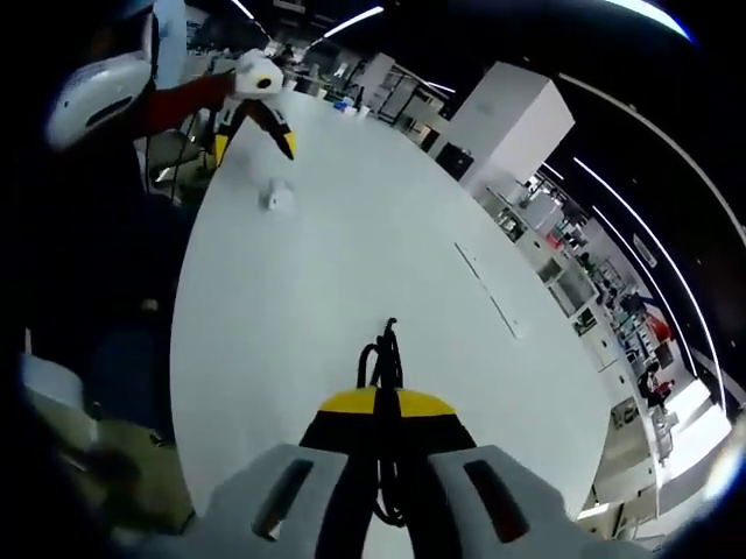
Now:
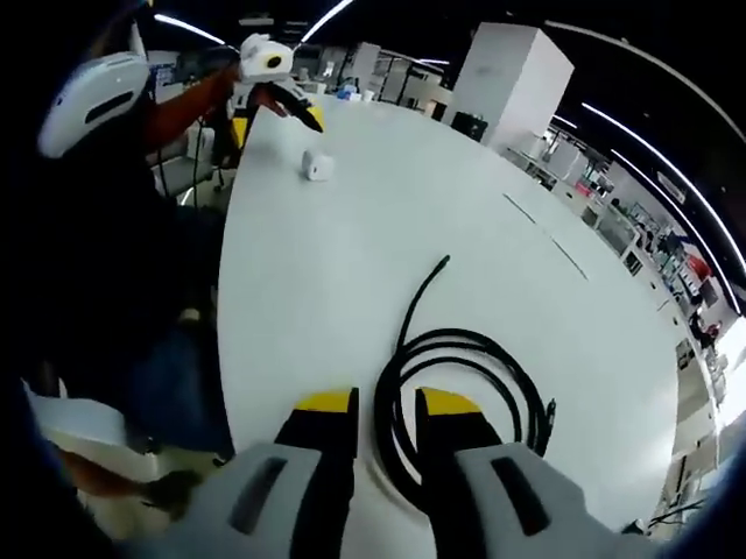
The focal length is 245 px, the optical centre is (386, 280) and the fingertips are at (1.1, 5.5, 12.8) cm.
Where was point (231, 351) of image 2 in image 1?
[181, 349]
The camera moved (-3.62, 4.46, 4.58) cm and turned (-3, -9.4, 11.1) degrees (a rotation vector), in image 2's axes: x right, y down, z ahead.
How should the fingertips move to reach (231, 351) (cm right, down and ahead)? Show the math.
In image 1: (181, 349)
Lens distortion: too large to triangulate
Depth ≈ 13.5 cm
Right of the camera ≈ -10.4 cm
Down from the camera ≈ 4.8 cm
Offset = (right, down, depth) - fingertips = (-10.4, 4.8, 13.5) - (1.1, 5.5, 12.8) = (-11.5, -0.7, 0.7) cm
Between the fingers? no
